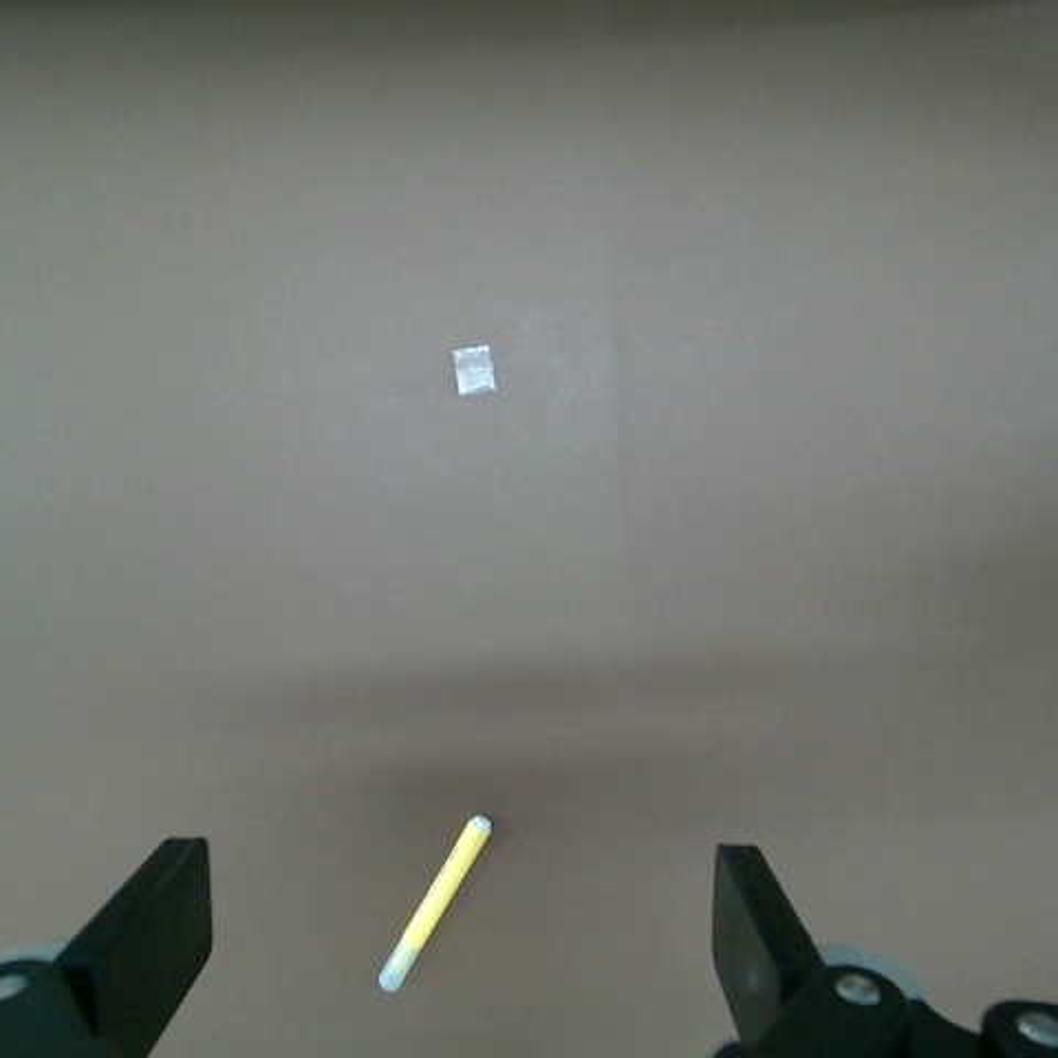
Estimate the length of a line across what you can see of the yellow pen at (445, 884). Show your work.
Actual span: about 13.8 cm
Endpoints: (384, 990), (485, 817)
Span in the image = sqrt((485 - 384)^2 + (990 - 817)^2) = 200 px
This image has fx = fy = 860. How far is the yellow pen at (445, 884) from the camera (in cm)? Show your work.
Distance from the camera = focal length * actual span / span in the image = 860 * 13.8 / 200 = 59.3 cm
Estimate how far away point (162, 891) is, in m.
0.130
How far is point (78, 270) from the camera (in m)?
0.551
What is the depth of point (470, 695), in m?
0.568
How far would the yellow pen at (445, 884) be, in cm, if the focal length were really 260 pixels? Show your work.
Distance from the camera = focal length * actual span / span in the image = 260 * 13.8 / 200 = 17.9 cm
